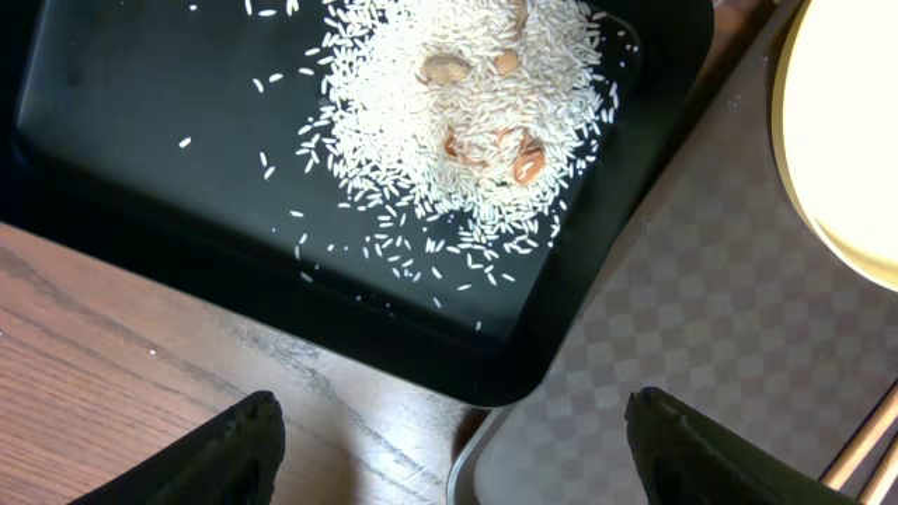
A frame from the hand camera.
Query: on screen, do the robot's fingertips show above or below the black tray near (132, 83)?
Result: below
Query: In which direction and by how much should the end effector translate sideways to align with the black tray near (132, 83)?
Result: 14.1 centimetres to the left
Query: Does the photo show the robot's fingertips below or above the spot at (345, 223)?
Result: below
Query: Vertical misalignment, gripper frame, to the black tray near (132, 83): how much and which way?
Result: 5.2 centimetres up
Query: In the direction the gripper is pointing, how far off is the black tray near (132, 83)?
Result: 14.1 centimetres
